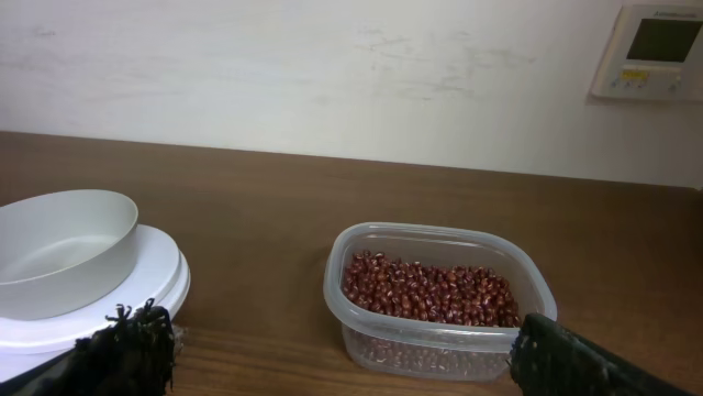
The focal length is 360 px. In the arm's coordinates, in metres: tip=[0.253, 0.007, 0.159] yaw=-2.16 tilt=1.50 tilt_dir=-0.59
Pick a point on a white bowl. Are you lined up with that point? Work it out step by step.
White bowl: pixel (67, 230)
Where the gripper would land if lowered vertically: below the picture
Offset right in the picture ≈ -0.247 m
Offset up in the picture ≈ 0.192 m
Picture right, in the arm's axes = (cos(yaw), sin(yaw)) = (cos(-2.16), sin(-2.16)) = (-0.556, -0.831)
Picture up, in the arm's axes = (-sin(yaw), cos(yaw)) = (0.831, -0.556)
Move = offset right × picture right + offset up × picture up = -0.247 × (-0.556, -0.831) + 0.192 × (0.831, -0.556) = (0.297, 0.099) m
New position = tip + move = (0.253, 0.007) + (0.297, 0.099) = (0.550, 0.106) m
Length of the move = √(0.297² + 0.099²) = 0.313 m
Lined up (within 0.02 m)? 0.313 ≥ 0.02, so no
